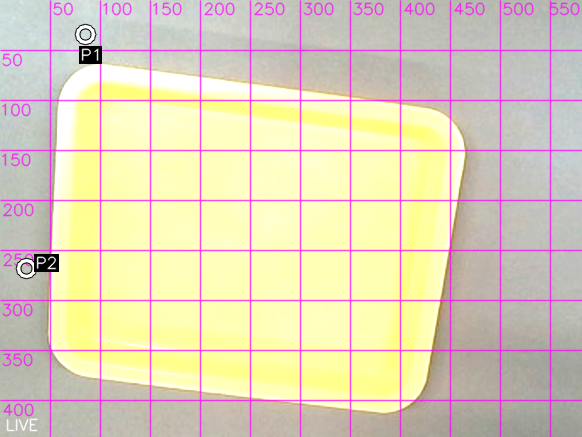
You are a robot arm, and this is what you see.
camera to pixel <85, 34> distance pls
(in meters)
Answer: About 0.576m
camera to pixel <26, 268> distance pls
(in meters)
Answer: About 0.598m
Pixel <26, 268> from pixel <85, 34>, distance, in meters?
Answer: About 0.210m
